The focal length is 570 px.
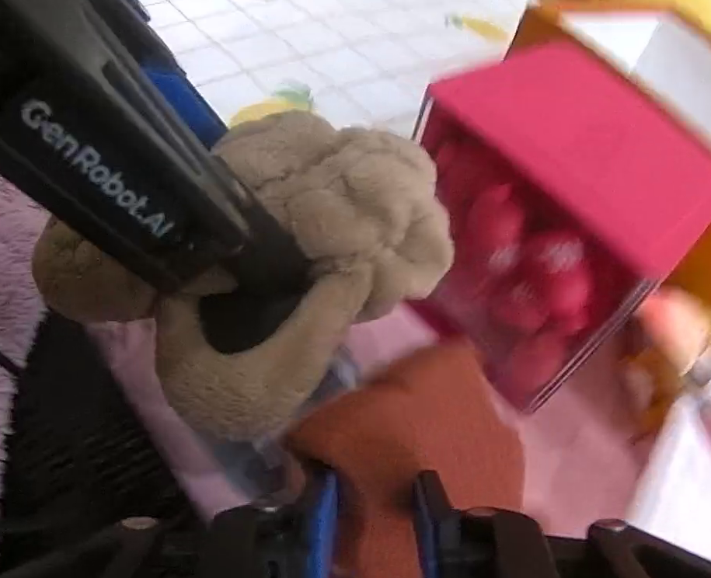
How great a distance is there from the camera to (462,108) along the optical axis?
20.9 centimetres

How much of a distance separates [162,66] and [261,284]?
7.7cm

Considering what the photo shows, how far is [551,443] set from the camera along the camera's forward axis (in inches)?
10.22

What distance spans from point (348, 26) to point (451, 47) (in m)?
0.09

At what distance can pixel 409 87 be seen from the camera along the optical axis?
1.367ft

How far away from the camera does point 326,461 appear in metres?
0.14

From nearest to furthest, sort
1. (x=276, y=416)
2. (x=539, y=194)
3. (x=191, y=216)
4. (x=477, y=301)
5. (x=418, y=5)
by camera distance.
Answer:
(x=191, y=216) < (x=276, y=416) < (x=539, y=194) < (x=477, y=301) < (x=418, y=5)

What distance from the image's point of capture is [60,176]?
0.09 metres

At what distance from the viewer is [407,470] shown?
0.14 m

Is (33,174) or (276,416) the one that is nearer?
(33,174)

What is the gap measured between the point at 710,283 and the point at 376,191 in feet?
0.71

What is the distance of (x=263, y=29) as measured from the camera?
43.9 cm

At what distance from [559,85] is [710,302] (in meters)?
0.15

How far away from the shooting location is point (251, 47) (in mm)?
417

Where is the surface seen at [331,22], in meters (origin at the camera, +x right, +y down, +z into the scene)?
(-0.022, -0.228, 0.463)

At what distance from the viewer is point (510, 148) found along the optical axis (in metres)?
0.20

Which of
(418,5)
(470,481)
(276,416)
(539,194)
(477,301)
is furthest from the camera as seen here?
(418,5)

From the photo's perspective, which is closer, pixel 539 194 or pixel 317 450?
pixel 317 450

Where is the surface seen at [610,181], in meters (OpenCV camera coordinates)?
(0.093, -0.041, 0.199)

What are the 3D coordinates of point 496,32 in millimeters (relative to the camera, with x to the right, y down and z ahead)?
(130, -248, 509)

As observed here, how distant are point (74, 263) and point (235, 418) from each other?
6.4 centimetres

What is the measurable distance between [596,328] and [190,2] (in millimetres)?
430

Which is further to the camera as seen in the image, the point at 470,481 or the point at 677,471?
the point at 677,471
